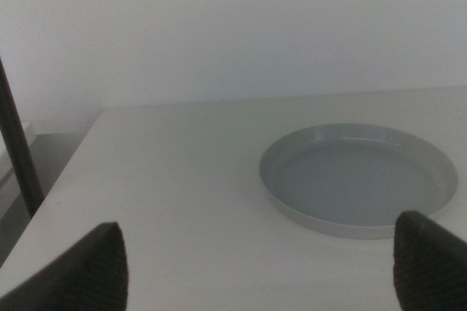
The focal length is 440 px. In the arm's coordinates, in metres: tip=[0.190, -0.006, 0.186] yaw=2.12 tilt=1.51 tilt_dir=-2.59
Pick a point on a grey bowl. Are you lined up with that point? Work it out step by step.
Grey bowl: at (350, 174)
Spot straight below the gripper: below the image
Offset right in the image ≈ 0.095 m
Offset up in the image ≈ 0.297 m
Image right, in the arm's axes = (cos(yaw), sin(yaw)) = (cos(2.12), sin(2.12)) = (-0.522, 0.853)
Image up, in the arm's axes = (-sin(yaw), cos(yaw)) = (-0.853, -0.522)
Move = offset right × image right + offset up × image up = 0.095 × (-0.522, 0.853) + 0.297 × (-0.853, -0.522) = (-0.303, -0.074) m
Target = tip + move = (0.190, -0.006) + (-0.303, -0.074) = (-0.113, -0.080) m
Distance to move = √((-0.303)² + (-0.074)²) = 0.312 m
Lined up (within 0.02 m)? 0.312 ≥ 0.02, so no
